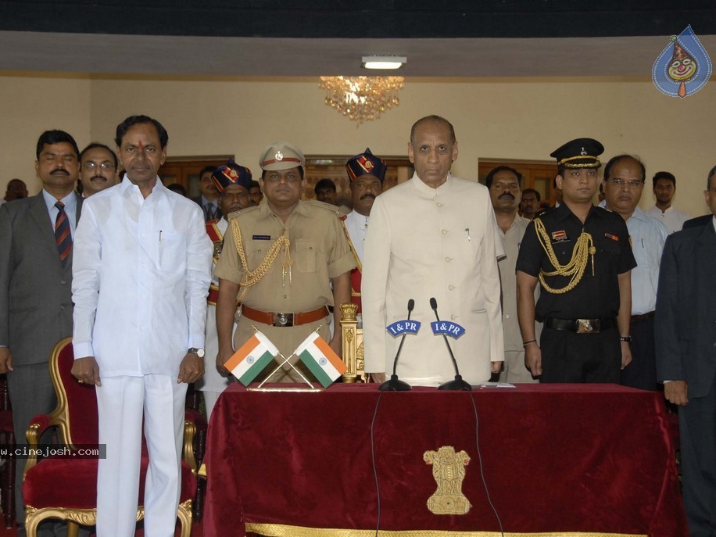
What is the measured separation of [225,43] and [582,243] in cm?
315

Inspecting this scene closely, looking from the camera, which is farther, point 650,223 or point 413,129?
point 650,223

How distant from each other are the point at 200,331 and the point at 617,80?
9374 mm

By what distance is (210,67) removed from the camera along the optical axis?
273 inches

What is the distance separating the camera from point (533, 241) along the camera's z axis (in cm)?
440

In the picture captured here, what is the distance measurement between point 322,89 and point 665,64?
18.9ft

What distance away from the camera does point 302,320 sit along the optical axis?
4352 mm

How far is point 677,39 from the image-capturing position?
604 cm

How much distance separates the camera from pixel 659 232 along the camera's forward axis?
5.32m

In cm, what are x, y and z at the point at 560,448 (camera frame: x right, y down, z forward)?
(78, 70, 329)

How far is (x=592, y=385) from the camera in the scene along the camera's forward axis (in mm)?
3565

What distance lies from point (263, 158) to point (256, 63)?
8.48ft

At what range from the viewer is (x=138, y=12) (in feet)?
19.2

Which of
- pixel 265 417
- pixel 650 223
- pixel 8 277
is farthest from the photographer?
pixel 650 223

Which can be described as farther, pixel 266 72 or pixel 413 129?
pixel 266 72

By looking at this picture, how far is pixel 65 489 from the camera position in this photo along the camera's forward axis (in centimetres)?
366

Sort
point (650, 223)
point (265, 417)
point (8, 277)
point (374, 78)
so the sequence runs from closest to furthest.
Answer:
1. point (265, 417)
2. point (8, 277)
3. point (650, 223)
4. point (374, 78)

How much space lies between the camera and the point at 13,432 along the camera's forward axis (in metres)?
4.82

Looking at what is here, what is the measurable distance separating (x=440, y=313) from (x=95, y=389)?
1.62m

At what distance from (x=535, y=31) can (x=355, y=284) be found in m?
2.31

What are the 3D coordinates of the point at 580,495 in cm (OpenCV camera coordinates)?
(86, 88, 328)

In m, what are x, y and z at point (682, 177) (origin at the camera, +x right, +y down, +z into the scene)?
(4.35, -1.21, 11.42)

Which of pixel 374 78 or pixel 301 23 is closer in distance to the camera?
pixel 301 23
